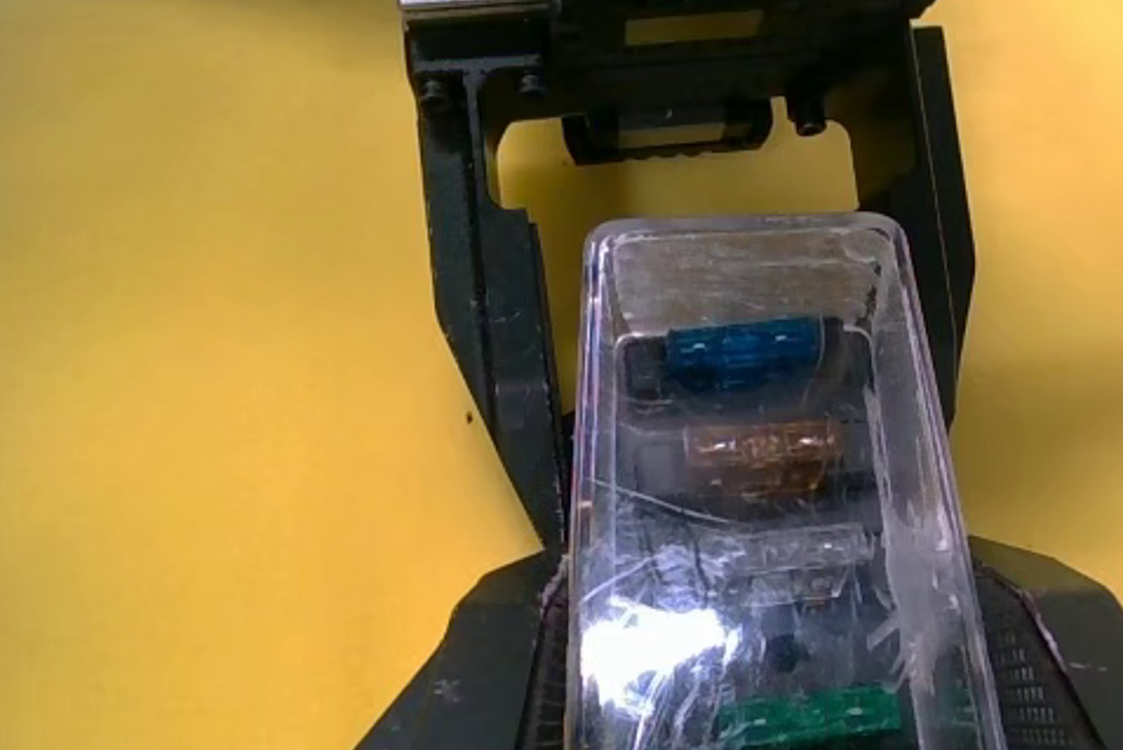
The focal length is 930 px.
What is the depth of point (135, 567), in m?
0.134
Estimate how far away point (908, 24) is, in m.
0.127
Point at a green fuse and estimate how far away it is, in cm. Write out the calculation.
Location: (853, 713)
Edge pixels: (718, 729), (898, 708)
Size in pixels = √((898 − 718)² + (729 − 708)²) = 181 px
Physical size ≈ 1.7 cm
Depth = focal length × physical size / size in pixels = 930 × 1.7 / 181 = 8.7 cm
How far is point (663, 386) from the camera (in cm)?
10.8
